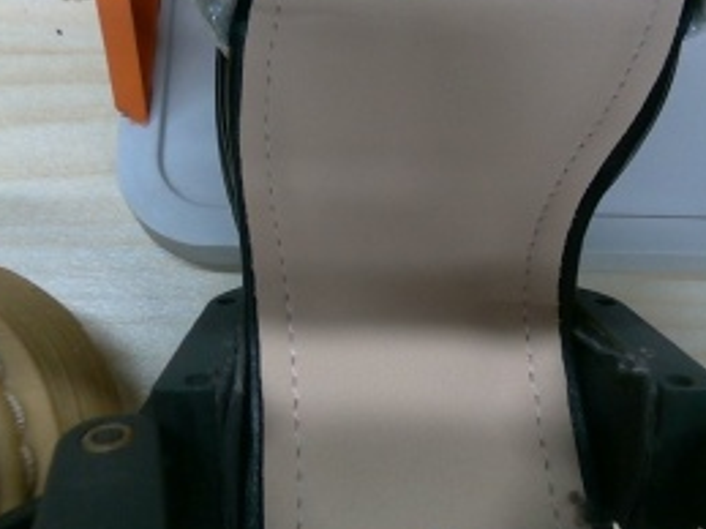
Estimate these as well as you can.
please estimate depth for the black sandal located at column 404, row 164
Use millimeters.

90

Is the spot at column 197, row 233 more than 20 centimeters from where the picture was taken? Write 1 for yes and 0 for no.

0

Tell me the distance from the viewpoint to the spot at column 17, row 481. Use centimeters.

8.4

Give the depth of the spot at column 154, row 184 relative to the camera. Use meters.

0.134

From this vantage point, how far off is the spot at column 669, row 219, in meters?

0.143

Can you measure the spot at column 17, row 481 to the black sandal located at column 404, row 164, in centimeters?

7.3

